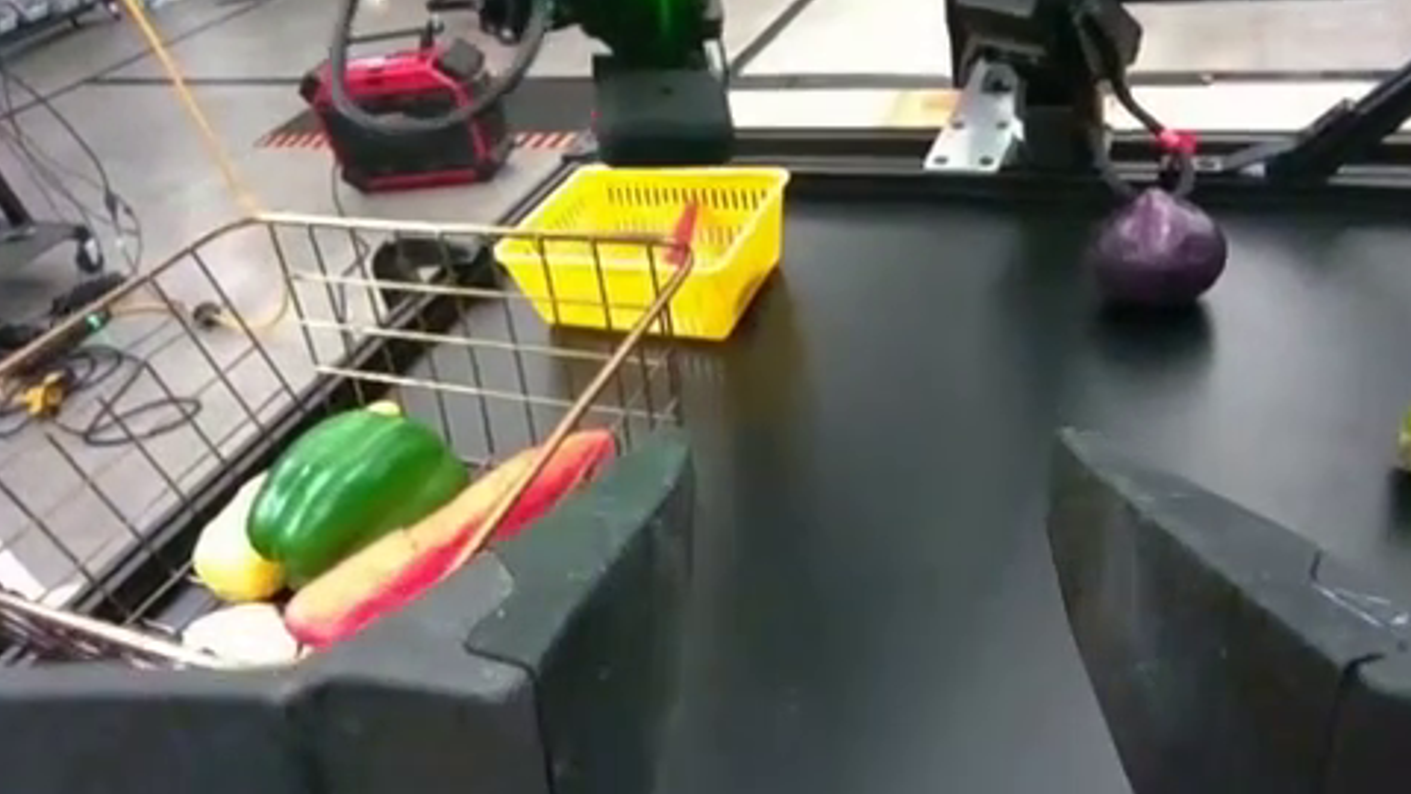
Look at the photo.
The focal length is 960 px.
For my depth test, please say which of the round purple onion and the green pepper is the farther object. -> The round purple onion.
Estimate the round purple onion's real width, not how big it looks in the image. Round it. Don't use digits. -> Six centimetres.
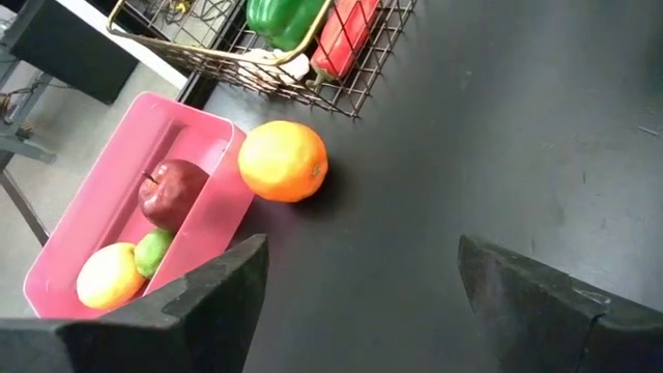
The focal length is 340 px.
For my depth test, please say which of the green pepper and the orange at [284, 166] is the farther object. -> The green pepper.
